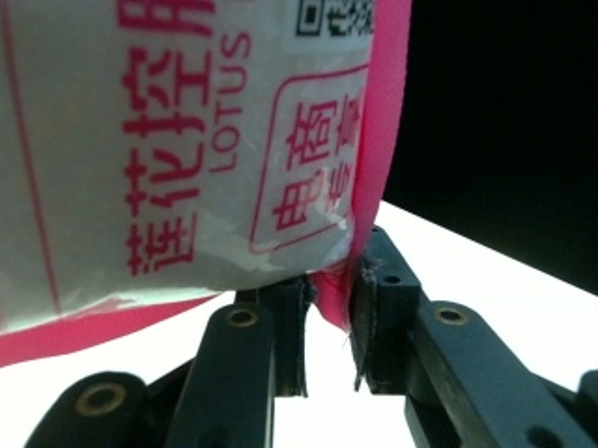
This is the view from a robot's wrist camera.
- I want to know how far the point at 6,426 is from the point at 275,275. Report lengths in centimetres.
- 14.6 centimetres
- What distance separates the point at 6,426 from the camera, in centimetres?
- 15.1 centimetres
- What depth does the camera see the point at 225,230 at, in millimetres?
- 68 millimetres
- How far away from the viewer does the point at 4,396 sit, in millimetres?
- 161 millimetres
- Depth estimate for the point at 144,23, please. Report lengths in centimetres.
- 4.5 centimetres
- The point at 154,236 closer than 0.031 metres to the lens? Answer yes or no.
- no
